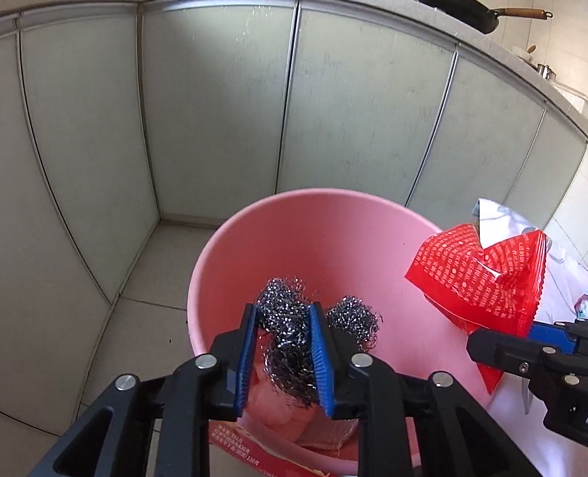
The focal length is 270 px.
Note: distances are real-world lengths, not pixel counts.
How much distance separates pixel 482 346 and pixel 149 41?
0.770m

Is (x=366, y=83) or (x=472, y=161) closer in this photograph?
(x=366, y=83)

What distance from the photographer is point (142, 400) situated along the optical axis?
0.193 feet

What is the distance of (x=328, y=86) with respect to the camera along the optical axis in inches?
21.65

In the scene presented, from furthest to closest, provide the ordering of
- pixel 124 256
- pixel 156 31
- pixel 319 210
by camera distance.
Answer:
pixel 124 256 > pixel 156 31 > pixel 319 210

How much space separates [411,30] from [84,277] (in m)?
0.903

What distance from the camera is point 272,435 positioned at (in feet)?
0.303

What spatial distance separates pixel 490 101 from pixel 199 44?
2.487 feet

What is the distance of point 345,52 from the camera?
49.2 cm

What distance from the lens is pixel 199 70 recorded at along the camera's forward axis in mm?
516

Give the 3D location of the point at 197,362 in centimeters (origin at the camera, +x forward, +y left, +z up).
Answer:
(7.3, 3.0, -3.9)

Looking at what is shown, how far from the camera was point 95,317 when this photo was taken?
47.3 centimetres

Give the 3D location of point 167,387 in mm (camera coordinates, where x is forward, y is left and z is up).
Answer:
(65, 38, -45)

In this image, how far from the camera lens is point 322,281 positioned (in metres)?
0.296

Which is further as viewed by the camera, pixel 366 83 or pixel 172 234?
pixel 172 234

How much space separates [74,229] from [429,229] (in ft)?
1.870

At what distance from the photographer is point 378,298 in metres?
0.290

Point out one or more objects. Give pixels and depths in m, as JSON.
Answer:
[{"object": "red flat pack", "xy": [277, 466], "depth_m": 0.238}, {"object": "pink bucket", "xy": [241, 245], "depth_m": 0.203}, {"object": "grey cupboard doors", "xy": [216, 101], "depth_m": 0.574}, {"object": "floor", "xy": [141, 279], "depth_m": 0.670}]
